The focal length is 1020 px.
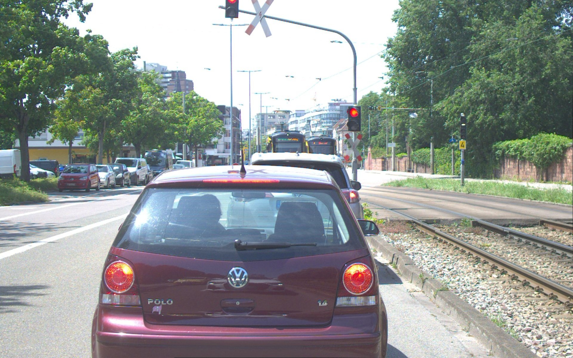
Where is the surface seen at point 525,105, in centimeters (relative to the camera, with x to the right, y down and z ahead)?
(1582, -459, 6731)

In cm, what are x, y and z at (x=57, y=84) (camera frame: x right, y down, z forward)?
(-1051, -419, 4730)

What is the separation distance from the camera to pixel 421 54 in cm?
7536

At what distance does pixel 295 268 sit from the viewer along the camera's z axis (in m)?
5.27

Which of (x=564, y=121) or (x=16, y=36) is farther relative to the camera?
(x=564, y=121)

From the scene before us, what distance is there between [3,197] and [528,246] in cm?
2448

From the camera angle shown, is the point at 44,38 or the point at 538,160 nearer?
the point at 44,38

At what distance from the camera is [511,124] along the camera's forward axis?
225ft

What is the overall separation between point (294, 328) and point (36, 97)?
51401 millimetres

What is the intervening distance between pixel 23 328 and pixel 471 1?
6523 cm

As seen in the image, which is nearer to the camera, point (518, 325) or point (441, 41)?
point (518, 325)

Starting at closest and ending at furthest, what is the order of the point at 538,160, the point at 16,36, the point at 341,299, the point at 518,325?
the point at 341,299, the point at 518,325, the point at 16,36, the point at 538,160

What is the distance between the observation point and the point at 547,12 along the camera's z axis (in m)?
65.7

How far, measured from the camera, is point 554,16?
69.8 m

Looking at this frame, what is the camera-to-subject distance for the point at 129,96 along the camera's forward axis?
7221cm

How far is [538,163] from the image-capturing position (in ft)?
197

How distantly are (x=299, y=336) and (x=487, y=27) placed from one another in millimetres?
69573

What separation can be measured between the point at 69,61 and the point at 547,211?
28.1 m

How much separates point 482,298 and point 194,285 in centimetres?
693

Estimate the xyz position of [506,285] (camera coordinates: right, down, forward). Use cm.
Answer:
(281, 139, 1292)

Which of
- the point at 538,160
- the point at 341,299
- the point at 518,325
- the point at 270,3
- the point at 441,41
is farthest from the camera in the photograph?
the point at 441,41

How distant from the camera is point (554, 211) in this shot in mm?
27790

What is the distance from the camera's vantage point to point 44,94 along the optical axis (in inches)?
2046
